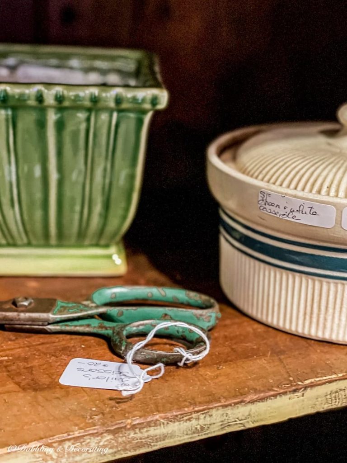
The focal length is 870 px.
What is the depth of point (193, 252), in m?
0.61
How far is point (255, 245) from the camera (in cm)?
49.1
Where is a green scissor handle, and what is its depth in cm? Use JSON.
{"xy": [122, 336], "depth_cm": 46.7}
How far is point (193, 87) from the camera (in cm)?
64.5
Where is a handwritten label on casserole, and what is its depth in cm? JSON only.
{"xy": [296, 209], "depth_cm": 45.8}
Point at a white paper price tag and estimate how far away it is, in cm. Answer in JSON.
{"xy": [100, 374], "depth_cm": 45.2}
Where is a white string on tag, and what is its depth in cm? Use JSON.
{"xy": [180, 350], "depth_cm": 45.1}
